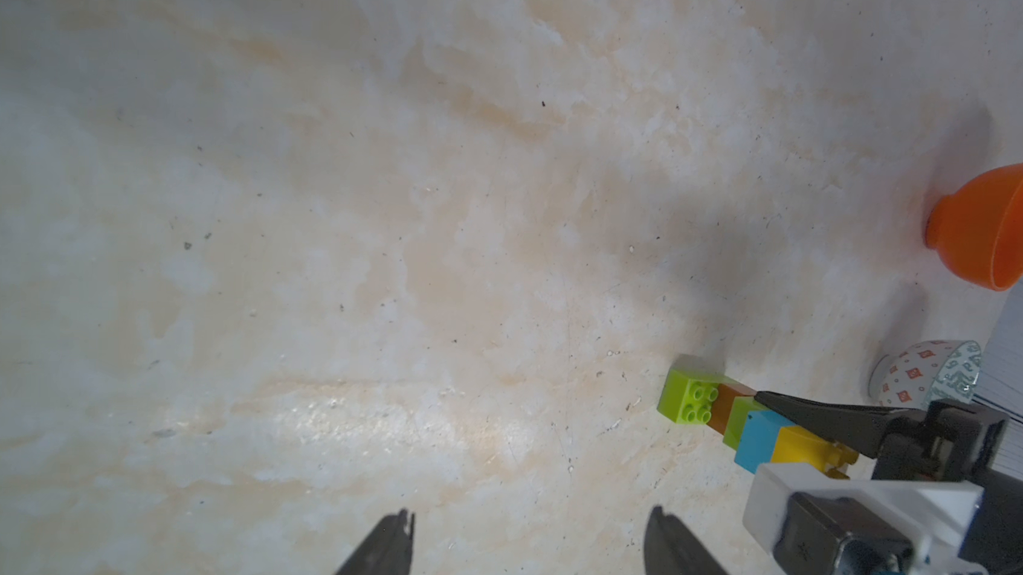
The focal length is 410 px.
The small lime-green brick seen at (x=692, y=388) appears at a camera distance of 281 millimetres.
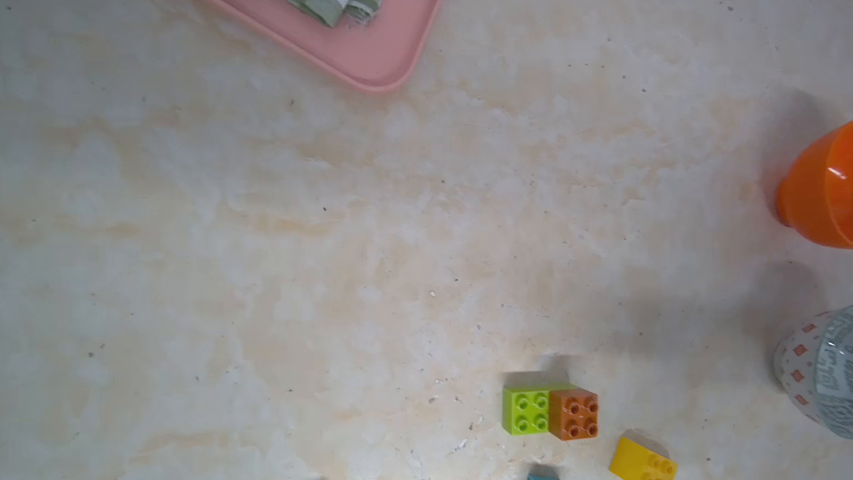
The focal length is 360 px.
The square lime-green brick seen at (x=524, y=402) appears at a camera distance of 284 millimetres.
